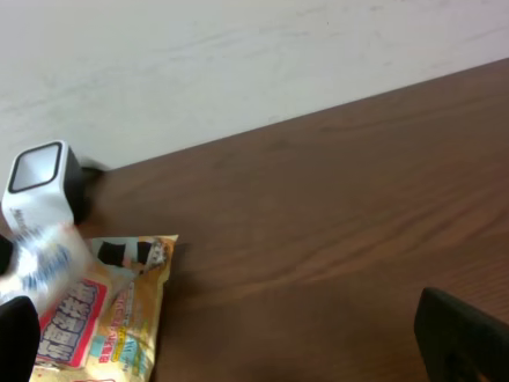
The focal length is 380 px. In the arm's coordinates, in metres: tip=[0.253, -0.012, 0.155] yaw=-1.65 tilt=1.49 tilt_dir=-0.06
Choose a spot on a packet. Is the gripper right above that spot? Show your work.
Packet: at (112, 376)
Spot straight below the gripper: below the image
Offset right in the image ≈ -0.110 m
Offset up in the image ≈ 0.090 m
Image right, in the arm's axes = (cos(yaw), sin(yaw)) = (cos(-1.65), sin(-1.65)) = (-0.079, -0.997)
Image up, in the arm's axes = (-sin(yaw), cos(yaw)) = (0.997, -0.079)
Move = offset right × image right + offset up × image up = -0.110 × (-0.079, -0.997) + 0.090 × (0.997, -0.079) = (0.098, 0.103) m
Goal = tip + move = (0.253, -0.012) + (0.098, 0.103) = (0.351, 0.091) m
Distance to move = √(0.098² + 0.103²) = 0.142 m
Lined up (within 0.02 m)? 0.142 ≥ 0.02, so no
